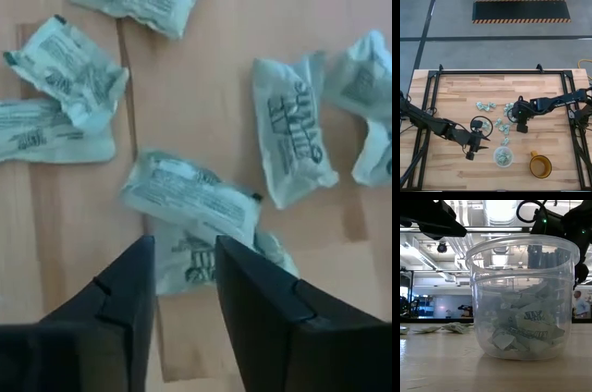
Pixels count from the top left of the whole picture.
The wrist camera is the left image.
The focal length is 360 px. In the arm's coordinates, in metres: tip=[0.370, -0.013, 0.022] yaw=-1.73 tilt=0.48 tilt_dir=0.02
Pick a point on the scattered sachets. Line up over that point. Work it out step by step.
Scattered sachets: pixel (188, 195)
Going straight down, the gripper lands at: (192, 251)
Gap right in the picture: about -0.001 m
Gap up in the picture: about 0.020 m
Picture right, in the arm's axes = (cos(yaw), sin(yaw)) = (cos(-1.73), sin(-1.73)) = (-0.159, -0.987)
Picture up, in the arm's axes = (-sin(yaw), cos(yaw)) = (0.987, -0.159)
Move = gap right * picture right + gap up * picture up = -0.001 * (-0.159, -0.987) + 0.020 * (0.987, -0.159) = (0.020, -0.002) m
New position = tip + move = (0.370, -0.013) + (0.020, -0.002) = (0.390, -0.015) m
Distance to move = sqrt(0.020^2 + (-0.002)^2) = 0.02010 m
Lined up before the move (within 0.02 m)? 0.02010 >= 0.02, so no
